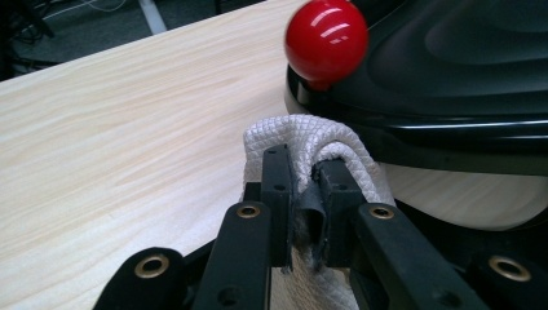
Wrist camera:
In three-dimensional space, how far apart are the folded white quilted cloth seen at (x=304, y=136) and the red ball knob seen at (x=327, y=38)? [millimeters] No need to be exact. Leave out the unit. 42
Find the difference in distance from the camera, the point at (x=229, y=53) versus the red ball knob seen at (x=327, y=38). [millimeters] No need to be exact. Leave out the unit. 203
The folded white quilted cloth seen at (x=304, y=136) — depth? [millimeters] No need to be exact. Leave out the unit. 100
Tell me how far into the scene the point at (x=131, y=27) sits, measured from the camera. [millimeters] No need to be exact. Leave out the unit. 1333
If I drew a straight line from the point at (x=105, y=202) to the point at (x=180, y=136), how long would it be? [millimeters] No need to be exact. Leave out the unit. 80
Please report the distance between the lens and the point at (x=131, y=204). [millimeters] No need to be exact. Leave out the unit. 218
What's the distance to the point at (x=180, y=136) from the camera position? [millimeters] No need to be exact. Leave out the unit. 253
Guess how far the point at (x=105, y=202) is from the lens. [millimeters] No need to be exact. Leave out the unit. 219
